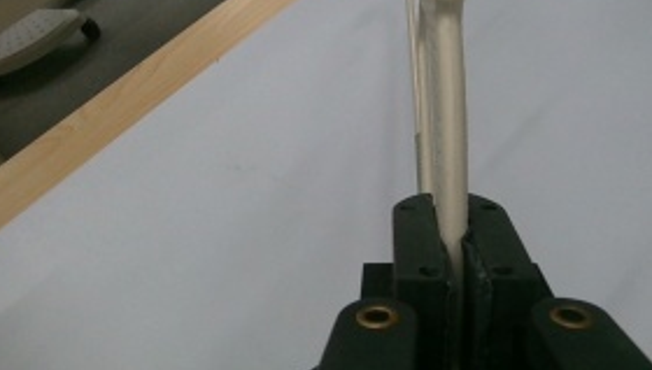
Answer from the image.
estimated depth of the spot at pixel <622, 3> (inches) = 11.0
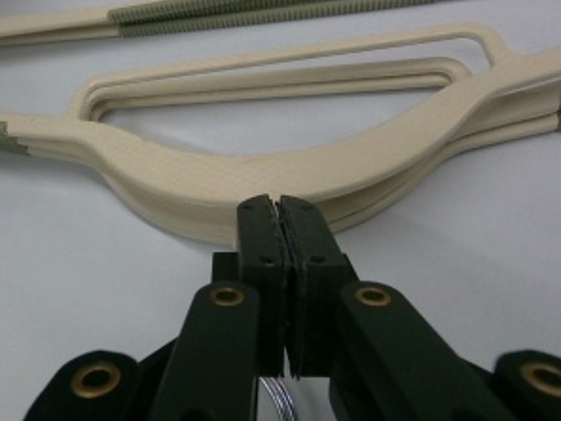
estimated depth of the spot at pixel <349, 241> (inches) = 5.2
